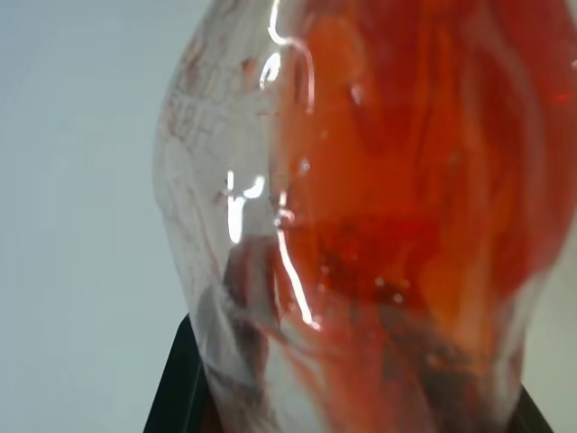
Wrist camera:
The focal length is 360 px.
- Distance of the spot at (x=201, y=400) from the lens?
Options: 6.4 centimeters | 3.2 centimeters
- 6.4 centimeters
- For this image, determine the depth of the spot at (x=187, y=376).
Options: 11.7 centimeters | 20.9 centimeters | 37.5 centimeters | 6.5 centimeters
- 6.5 centimeters
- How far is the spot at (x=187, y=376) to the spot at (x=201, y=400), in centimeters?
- 0.5 centimeters
